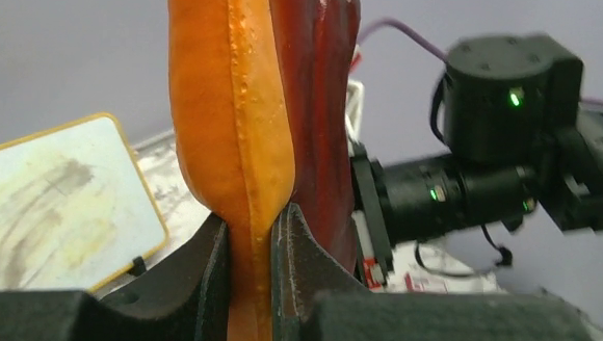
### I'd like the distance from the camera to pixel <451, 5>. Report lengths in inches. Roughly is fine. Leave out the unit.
29

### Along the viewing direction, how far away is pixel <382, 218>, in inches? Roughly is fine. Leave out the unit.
11

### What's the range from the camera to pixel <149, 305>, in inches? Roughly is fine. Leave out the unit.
3

